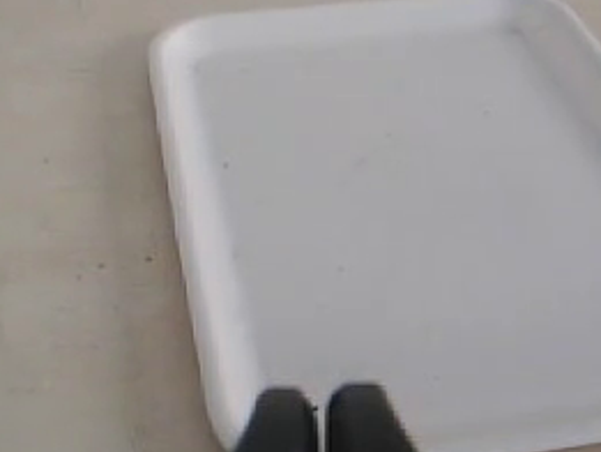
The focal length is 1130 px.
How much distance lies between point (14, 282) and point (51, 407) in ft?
0.199

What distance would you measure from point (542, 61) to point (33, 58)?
232 mm

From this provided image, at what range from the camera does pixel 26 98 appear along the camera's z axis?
490mm

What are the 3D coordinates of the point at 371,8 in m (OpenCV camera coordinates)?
(0.034, -0.104, 0.536)

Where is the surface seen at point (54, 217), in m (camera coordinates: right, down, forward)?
(-0.092, -0.003, 0.426)

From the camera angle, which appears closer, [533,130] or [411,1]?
[533,130]

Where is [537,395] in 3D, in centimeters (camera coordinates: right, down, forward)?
(7.4, 5.3, 35.7)

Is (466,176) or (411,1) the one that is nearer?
(466,176)

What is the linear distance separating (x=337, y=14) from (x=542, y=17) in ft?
0.318

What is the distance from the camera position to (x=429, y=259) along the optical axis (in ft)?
1.336

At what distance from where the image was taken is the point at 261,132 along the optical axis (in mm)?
468

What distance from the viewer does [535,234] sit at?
41.9 centimetres

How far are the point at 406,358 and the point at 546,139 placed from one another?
0.465ft

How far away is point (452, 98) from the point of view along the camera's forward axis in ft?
1.610

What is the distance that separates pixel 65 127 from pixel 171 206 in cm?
7.1

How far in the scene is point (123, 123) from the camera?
0.474 metres

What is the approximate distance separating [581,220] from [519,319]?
6.2cm

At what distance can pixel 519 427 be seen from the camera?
34.8 cm

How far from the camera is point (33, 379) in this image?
363 millimetres

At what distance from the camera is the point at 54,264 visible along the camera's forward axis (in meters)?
0.405
